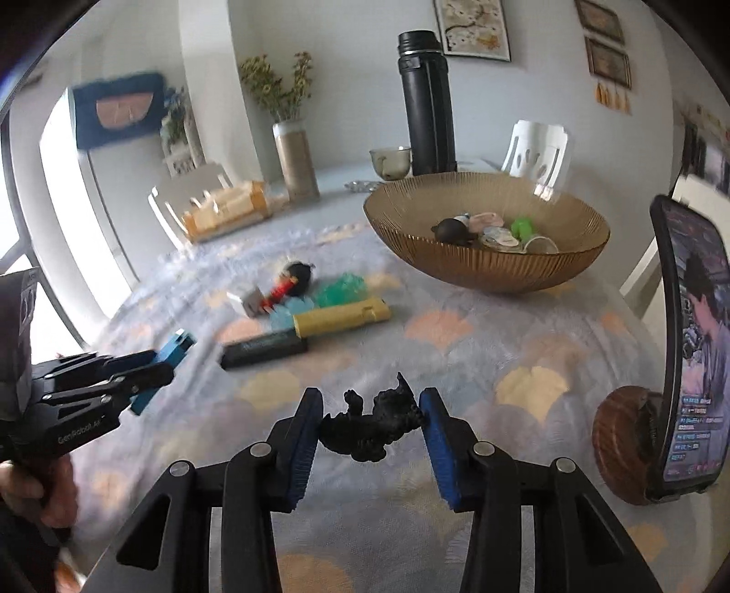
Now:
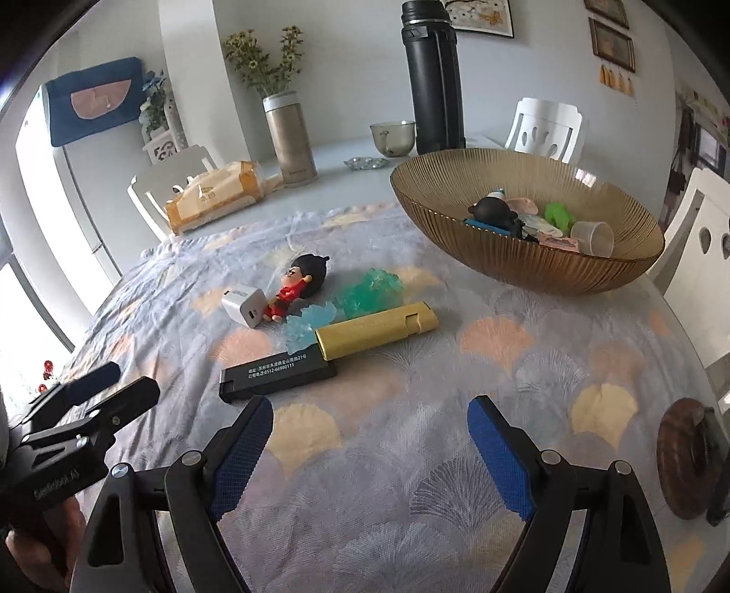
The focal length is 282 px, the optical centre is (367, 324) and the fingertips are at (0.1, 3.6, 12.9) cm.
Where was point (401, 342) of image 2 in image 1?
[359, 328]
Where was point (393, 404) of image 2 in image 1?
[344, 372]
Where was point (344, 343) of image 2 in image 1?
[312, 325]
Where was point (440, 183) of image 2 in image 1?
[414, 204]
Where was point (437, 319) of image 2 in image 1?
[390, 312]
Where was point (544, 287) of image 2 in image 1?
[490, 289]
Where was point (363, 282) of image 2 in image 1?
[337, 283]
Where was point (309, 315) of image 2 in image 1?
[291, 306]
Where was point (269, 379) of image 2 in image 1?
[255, 352]
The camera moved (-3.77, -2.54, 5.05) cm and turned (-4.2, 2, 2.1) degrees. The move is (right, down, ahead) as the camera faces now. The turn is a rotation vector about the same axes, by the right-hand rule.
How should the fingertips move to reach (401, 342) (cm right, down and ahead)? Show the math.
In image 1: (359, 328)
Lens distortion: small
Without the rotation = (359, 328) rotated by (4.2, -2, -2.1) degrees = (349, 308)
Shift in x = 349 - 401 = -52 px
Pixels from centre = 349 - 367 = -18 px
Depth = (focal length · move right - pixels from centre · move ahead) / shift = (282 · (-3.77) - (-18) · 5.05) / (-52) = (-1063.14 - (-90.9)) / (-52) = -972.24 / (-52) = 18.7 cm
Right of the camera = (x - centre x) · depth / focal length = (401 - 367) · 18.7 / 282 = 2.3 cm
Down from the camera = (y - centre y) · depth / focal length = (342 - 324) · 18.7 / 282 = 1.2 cm
Offset = (right, down, depth) - fingertips = (2.3, 1.2, 18.7) - (0.1, 3.6, 12.9) = (2.2, -2.4, 5.8) cm
Between the fingers? no
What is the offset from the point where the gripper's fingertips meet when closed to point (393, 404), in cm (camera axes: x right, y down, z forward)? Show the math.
In image 1: (344, 372)
Lens distortion: small
Without the rotation = (344, 372) rotated by (4.2, -2, -2.1) degrees = (336, 352)
Shift in x = 336 - 393 = -57 px
Pixels from centre = 336 - 367 = -31 px
Depth = (focal length · move right - pixels from centre · move ahead) / shift = (282 · (-3.77) - (-31) · 5.05) / (-57) = (-1063.14 - (-156.55)) / (-57) = -906.59 / (-57) = 15.9 cm
Right of the camera = (x - centre x) · depth / focal length = (393 - 367) · 15.9 / 282 = 1.5 cm
Down from the camera = (y - centre y) · depth / focal length = (404 - 324) · 15.9 / 282 = 4.5 cm
Offset = (right, down, depth) - fingertips = (1.5, 4.5, 15.9) - (0.1, 3.6, 12.9) = (1.4, 0.9, 3.0) cm
Between the fingers? no
